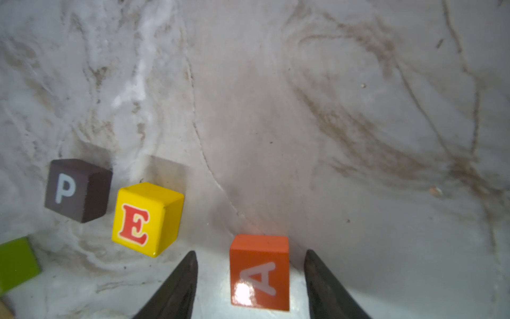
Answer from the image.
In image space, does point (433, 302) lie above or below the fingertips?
below
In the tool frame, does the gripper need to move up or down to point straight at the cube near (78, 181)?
up
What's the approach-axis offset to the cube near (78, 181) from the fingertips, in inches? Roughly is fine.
1 inch
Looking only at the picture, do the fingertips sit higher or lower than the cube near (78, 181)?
lower
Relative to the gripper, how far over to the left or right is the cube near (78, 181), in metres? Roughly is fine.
0.10 metres left
